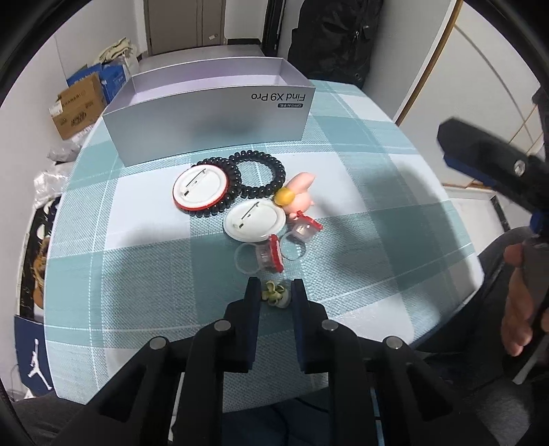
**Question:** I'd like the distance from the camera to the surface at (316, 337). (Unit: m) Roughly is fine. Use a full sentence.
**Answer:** Measured from the camera, the surface at (316, 337) is 0.07 m away.

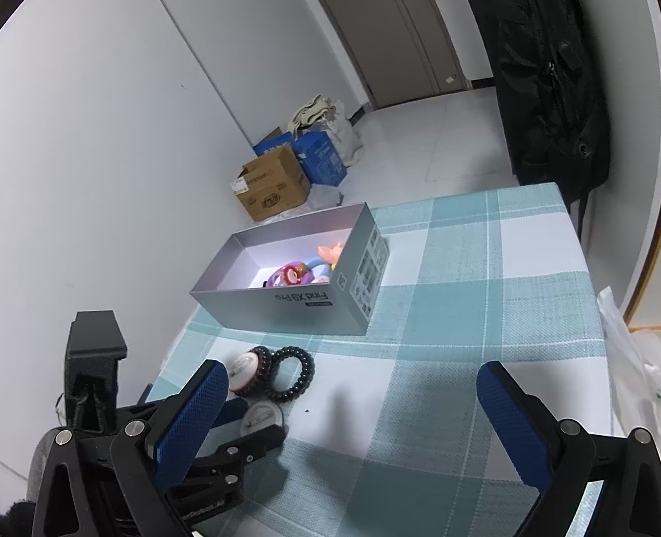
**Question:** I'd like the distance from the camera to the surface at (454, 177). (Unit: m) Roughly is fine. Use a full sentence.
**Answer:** Measured from the camera, the surface at (454, 177) is 1.08 m away.

